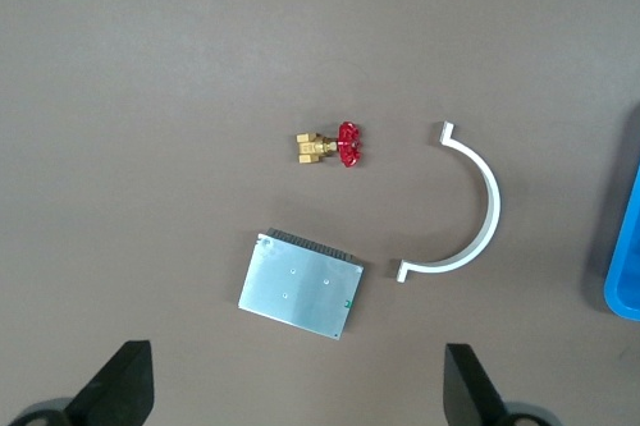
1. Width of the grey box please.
130mm
